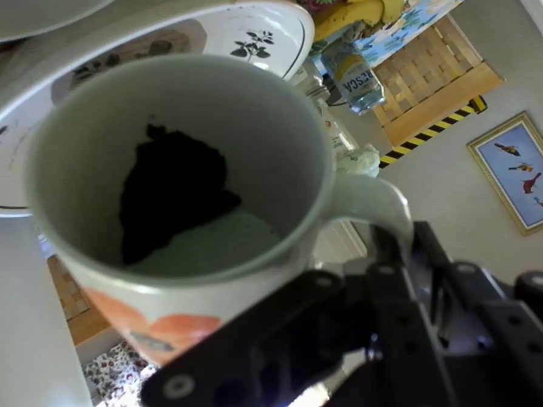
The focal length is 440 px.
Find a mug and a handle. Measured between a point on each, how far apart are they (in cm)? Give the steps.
Mug: pixel (202, 95), depth ~ 16.7 cm
Handle: pixel (367, 199), depth ~ 15.1 cm
Offset in the image plane ~ 7.1 cm
Depth offset = 16.7 - 15.1 = 1.6 cm
Straight-line distance = sqrt(offset in the image plane**2 + depth offset**2) = sqrt(7.1**2 + 1.6**2) = 7.3 cm
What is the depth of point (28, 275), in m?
0.506
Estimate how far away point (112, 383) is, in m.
1.240
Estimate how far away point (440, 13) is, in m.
0.821
